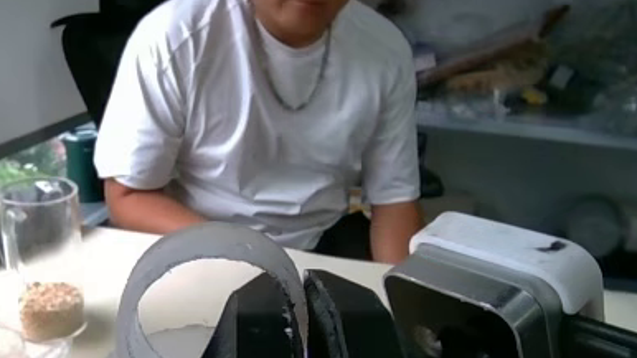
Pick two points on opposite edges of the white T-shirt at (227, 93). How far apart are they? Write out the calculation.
True size ≈ 45.9 cm
Endpoints: (123, 61), (419, 154)
Size in pixels = √((419 - 123)² + (154 - 61)²) = 310 px
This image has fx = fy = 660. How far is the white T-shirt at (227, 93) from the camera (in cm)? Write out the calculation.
Depth = focal length × true size / size in pixels = 660 × 45.9 / 310 = 97.7 cm
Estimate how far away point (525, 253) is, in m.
0.142
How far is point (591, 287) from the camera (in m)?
0.141
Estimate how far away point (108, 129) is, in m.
0.964
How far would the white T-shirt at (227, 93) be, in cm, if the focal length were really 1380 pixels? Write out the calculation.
Depth = focal length × true size / size in pixels = 1380 × 45.9 / 310 = 204.3 cm
